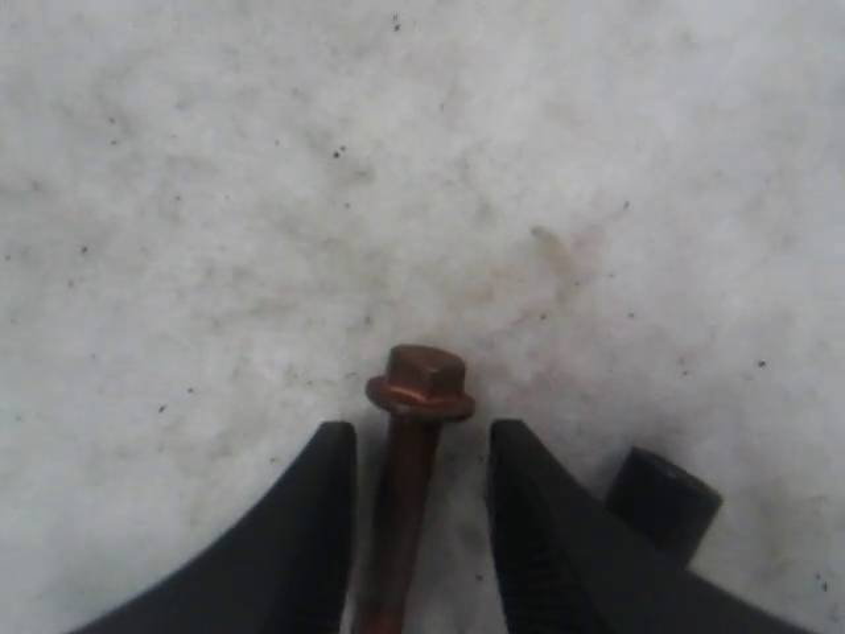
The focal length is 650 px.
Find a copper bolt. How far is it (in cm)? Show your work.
Pixel: (407, 490)
Opposite edges: (410, 587), (422, 347)
Apparent span = sqrt((422 - 410)^2 + (587 - 347)^2) = 240 px
True span ≈ 4.6 cm
Distance = focal length * true span / apparent span = 650 * 4.6 / 240 = 12.5 cm
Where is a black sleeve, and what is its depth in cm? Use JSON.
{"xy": [663, 499], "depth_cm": 11.5}
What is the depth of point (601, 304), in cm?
12.8
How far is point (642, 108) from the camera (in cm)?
12.6
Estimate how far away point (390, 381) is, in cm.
11.8
